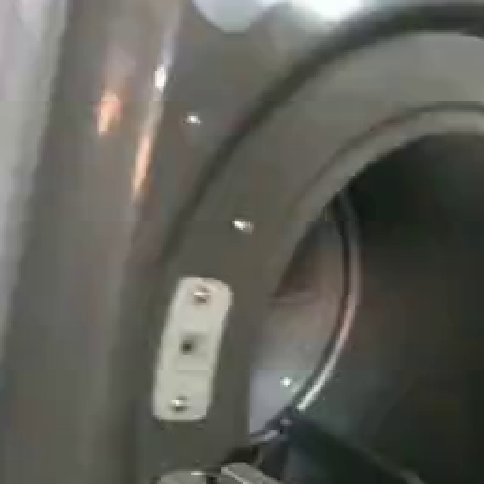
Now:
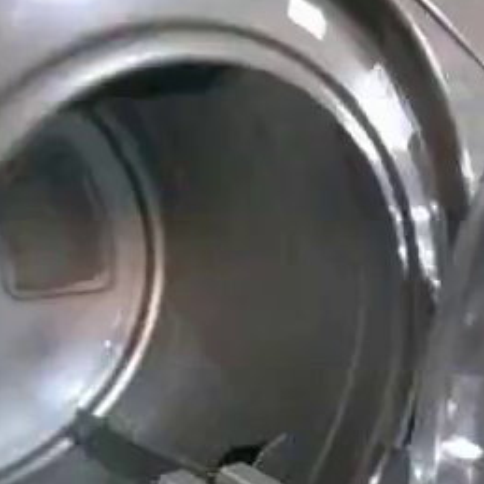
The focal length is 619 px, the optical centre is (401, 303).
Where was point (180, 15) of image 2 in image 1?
[438, 100]
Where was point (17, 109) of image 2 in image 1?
[329, 182]
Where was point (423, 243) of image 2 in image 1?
out of view
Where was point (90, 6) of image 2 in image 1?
[380, 101]
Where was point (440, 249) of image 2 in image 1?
out of view
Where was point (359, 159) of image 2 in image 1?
out of view
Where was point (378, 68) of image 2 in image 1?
out of view
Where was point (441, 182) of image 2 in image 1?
out of view
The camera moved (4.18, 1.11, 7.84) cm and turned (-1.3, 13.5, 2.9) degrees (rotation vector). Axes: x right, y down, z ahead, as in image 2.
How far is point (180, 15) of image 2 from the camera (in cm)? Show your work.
Match in image 1: (438, 100)
Lens distortion: small
Corrected for the turn = (438, 100) rotated by (1.3, -13.5, -2.9) degrees = (280, 83)
Shift in x = 280 - 180 = 100 px
Pixels from centre = 280 - 401 = -121 px
Depth = (focal length * move right - pixels from centre * move ahead) / shift = (619 * 4.18 - (-121) * 7.84) / 100 = (2587.42 - (-948.64)) / 100 = 3536.06 / 100 = 35.4 cm
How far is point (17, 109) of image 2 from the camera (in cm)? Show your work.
Match in image 1: (329, 182)
Lens distortion: small
Corrected for the turn = (329, 182) rotated by (1.3, -13.5, -2.9) degrees = (166, 168)
Shift in x = 166 - 17 = 149 px
Pixels from centre = 166 - 401 = -235 px
Depth = (focal length * move right - pixels from centre * move ahead) / shift = (619 * 4.18 - (-235) * 7.84) / 149 = (2587.42 - (-1842.4)) / 149 = 4429.82 / 149 = 29.7 cm
